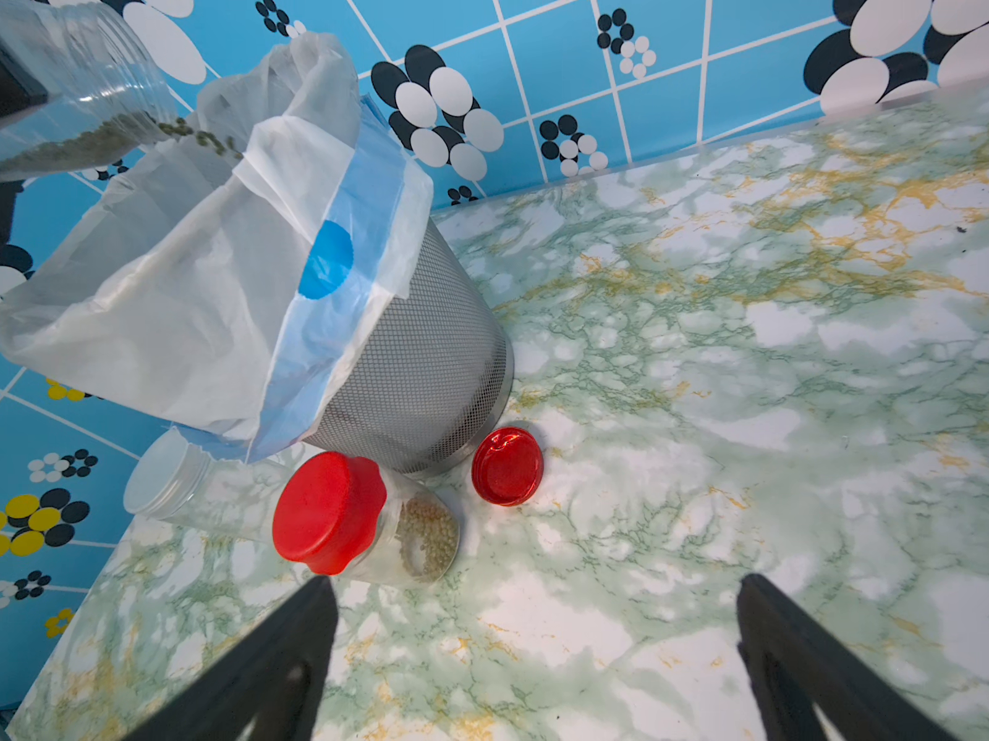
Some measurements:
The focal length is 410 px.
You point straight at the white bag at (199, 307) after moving 0.152 meters to the left and 0.024 meters up.
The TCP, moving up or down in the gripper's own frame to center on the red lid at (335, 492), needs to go 0.098 meters down.
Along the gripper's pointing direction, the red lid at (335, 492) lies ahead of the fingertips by 0.136 meters.
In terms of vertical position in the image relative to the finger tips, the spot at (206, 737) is further down.
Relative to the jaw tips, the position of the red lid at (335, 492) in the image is higher.
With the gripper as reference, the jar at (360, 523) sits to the left.
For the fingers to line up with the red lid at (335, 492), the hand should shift 0.122 meters to the left.
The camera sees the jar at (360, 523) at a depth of 0.263 meters.
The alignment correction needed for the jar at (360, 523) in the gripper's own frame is 0.107 meters to the left and 0.115 meters down.
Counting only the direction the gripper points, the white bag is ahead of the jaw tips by 0.117 meters.
